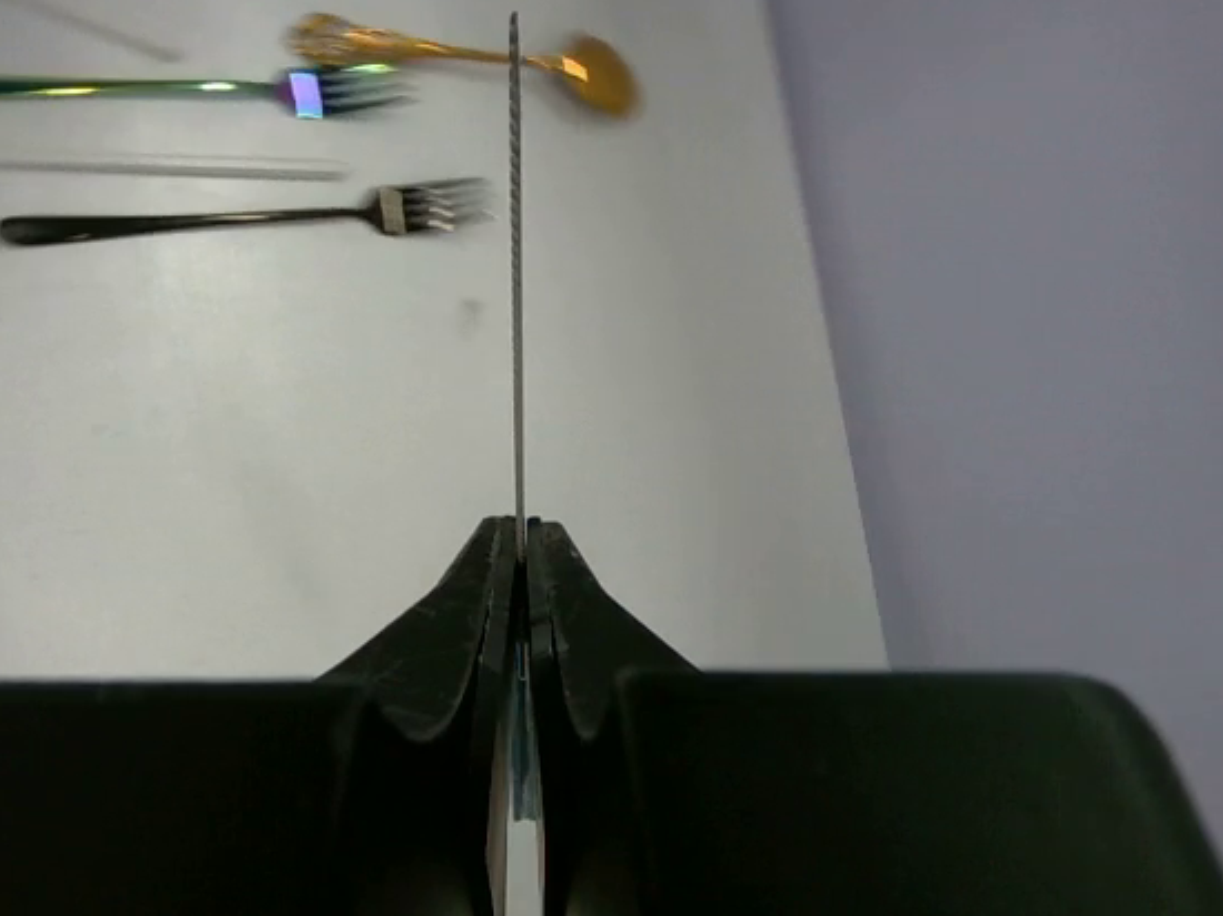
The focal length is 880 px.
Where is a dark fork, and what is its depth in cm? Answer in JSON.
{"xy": [450, 203], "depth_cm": 43.5}
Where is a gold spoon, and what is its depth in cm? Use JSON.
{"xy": [588, 65], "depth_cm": 46.9}
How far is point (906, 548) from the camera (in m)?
0.577
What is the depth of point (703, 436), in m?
0.507
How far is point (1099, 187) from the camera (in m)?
0.437
